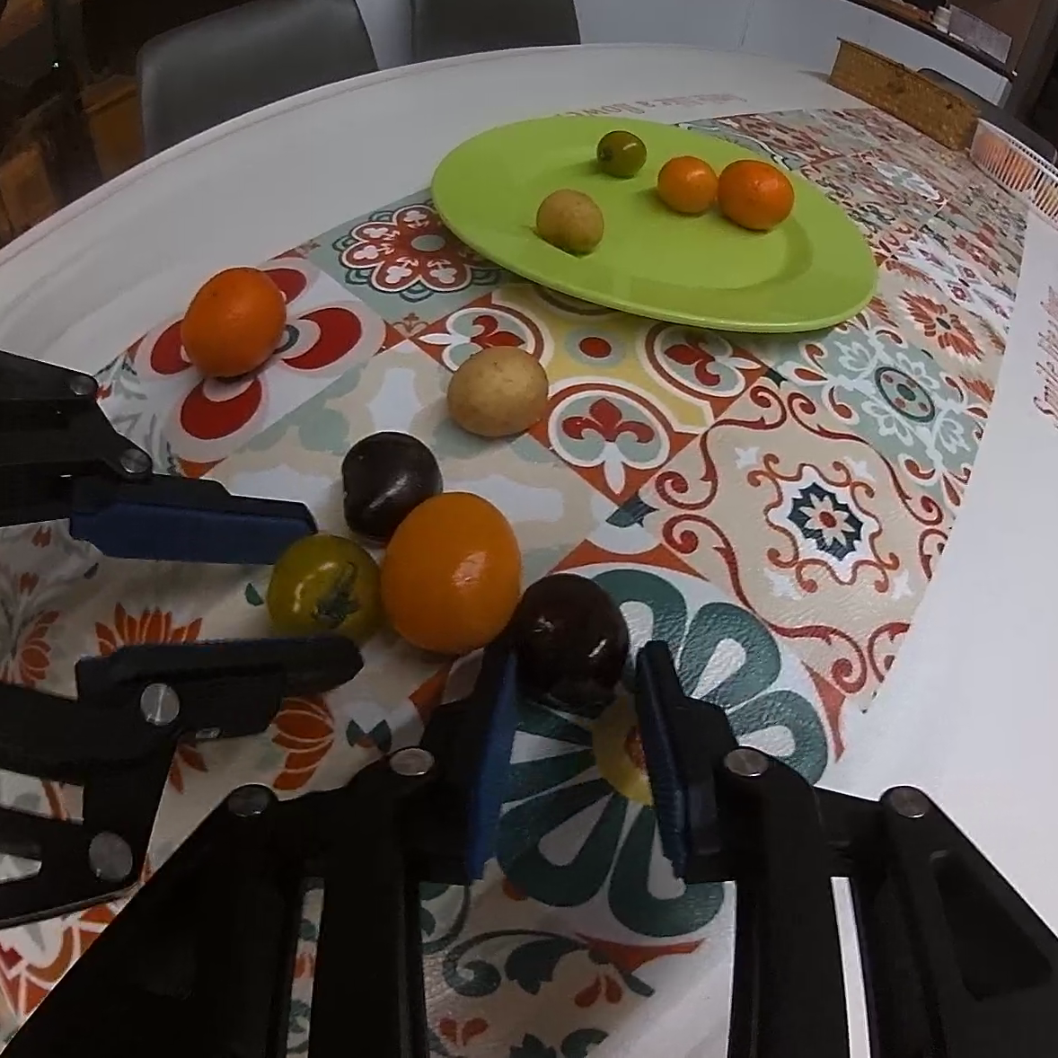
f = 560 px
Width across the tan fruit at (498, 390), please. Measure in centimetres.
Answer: About 2.9 centimetres.
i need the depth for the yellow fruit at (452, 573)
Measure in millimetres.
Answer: About 114 millimetres.
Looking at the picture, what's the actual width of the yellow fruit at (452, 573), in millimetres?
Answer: About 31 millimetres.
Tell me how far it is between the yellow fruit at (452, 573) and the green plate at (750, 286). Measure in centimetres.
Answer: About 18.1 centimetres.
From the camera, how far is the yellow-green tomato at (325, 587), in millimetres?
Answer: About 112 millimetres.
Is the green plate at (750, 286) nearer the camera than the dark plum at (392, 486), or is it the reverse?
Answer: The dark plum.
